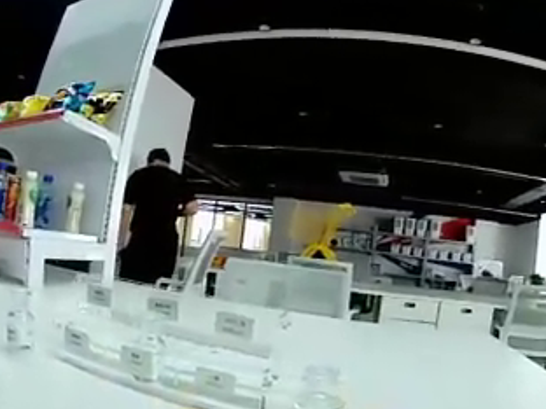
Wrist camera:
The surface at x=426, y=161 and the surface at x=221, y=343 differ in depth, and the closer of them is the surface at x=221, y=343.
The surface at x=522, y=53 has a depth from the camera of 2.3 meters.
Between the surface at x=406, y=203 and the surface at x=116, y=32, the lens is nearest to the surface at x=116, y=32.
